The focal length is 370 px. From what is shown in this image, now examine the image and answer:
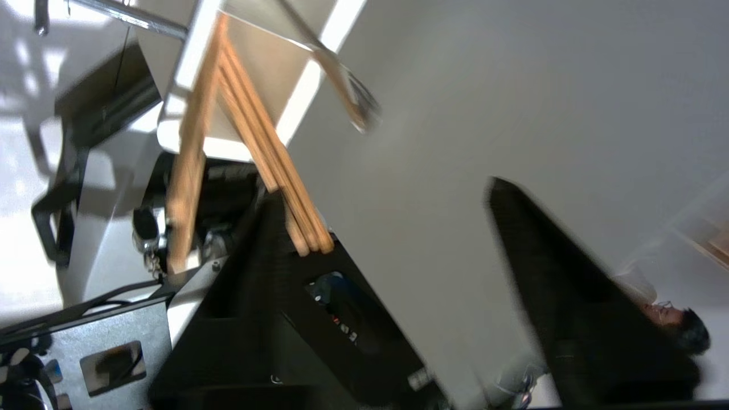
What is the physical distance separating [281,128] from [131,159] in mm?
435

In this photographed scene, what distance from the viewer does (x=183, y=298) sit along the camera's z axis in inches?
16.24

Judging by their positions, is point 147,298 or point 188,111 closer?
point 188,111

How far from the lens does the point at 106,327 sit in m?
0.38

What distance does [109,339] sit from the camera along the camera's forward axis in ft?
1.26

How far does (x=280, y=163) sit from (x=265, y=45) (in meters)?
0.07

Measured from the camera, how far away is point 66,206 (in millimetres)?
581

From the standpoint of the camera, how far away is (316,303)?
43.4cm

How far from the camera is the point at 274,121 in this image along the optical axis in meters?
0.24

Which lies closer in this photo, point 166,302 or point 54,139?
point 166,302

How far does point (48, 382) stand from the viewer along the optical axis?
0.36 meters

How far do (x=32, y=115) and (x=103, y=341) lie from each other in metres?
0.55

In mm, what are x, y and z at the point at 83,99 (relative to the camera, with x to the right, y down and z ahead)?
(-527, -207, 690)

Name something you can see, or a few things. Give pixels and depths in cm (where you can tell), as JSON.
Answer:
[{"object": "slim grey metal spoon-like utensil", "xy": [347, 97]}, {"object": "chopsticks", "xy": [267, 164], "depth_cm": 23.5}]

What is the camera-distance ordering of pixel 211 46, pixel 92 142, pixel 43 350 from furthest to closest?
1. pixel 92 142
2. pixel 43 350
3. pixel 211 46

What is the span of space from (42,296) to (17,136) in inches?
18.12

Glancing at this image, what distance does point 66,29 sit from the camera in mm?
612

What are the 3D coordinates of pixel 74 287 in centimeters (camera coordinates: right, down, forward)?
(-52.8, 14.2, 67.0)
